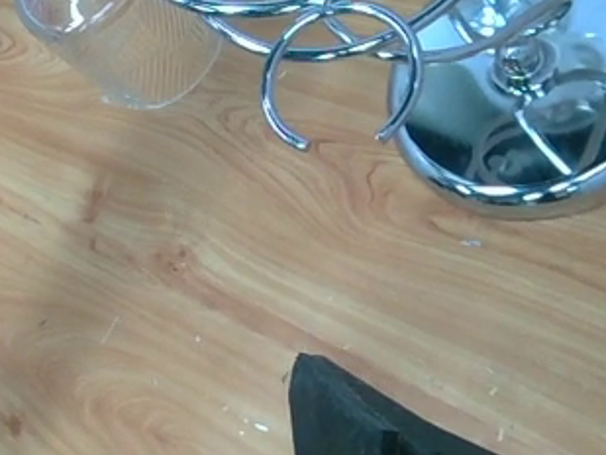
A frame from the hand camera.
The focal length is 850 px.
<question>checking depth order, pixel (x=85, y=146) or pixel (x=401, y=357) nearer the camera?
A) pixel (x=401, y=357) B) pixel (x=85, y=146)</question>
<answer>A) pixel (x=401, y=357)</answer>
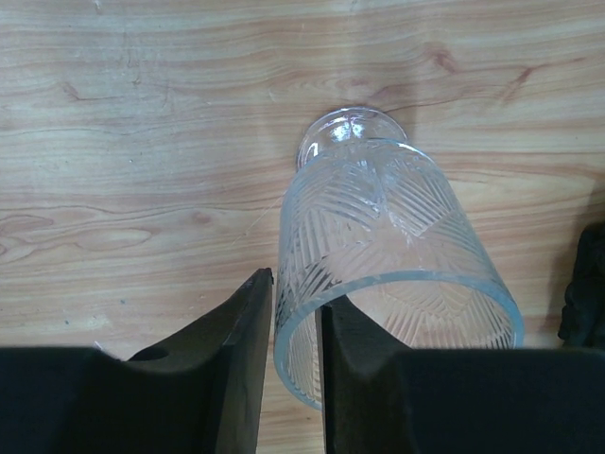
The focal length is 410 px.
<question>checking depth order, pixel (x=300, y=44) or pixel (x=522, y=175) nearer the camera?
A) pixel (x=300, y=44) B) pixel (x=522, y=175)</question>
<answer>A) pixel (x=300, y=44)</answer>
